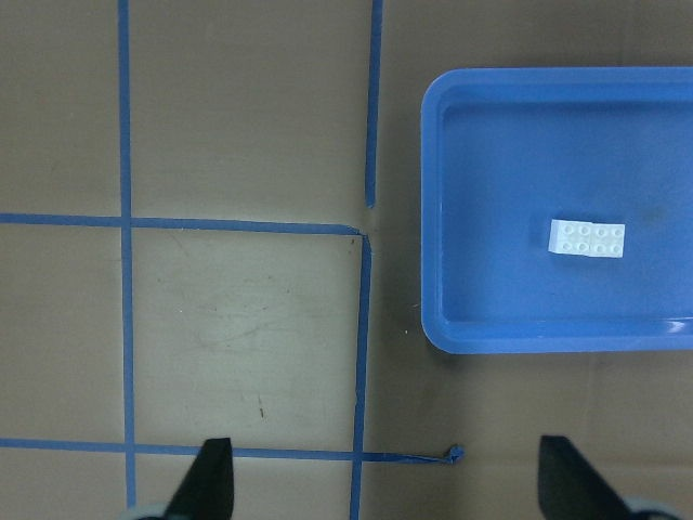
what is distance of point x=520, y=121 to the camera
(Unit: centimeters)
48.9 cm.
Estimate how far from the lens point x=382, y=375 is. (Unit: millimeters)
522 mm.
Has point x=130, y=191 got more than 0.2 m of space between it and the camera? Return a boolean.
True
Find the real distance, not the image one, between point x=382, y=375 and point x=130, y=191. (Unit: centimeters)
31.5 cm.
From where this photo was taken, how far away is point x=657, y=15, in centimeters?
47.7 cm.
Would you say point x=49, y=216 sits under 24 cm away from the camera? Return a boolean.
False
